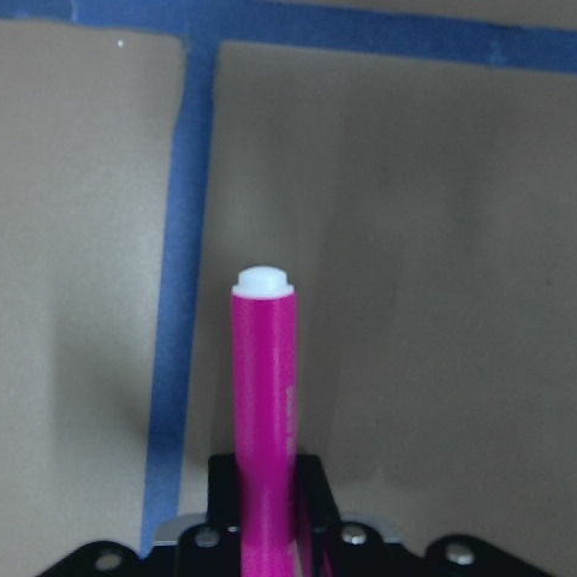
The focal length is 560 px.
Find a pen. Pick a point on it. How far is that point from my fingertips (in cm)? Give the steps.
Where the fingertips would meet: at (263, 490), depth ≈ 16.0 cm
Pen: at (261, 295), depth ≈ 13.7 cm
Ahead = object depth - fingertip depth = 13.7 - 16.0 = -2.3 cm
Right of the fingertips ≈ -0.2 cm
Down from the fingertips ≈ -5.7 cm
Distance = √(ahead² + right² + down²) = √((-2.3)² + (-0.2)² + (-5.7)²) = 6.1 cm
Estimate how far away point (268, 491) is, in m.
0.145
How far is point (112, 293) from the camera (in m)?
0.159
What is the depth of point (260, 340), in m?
0.139
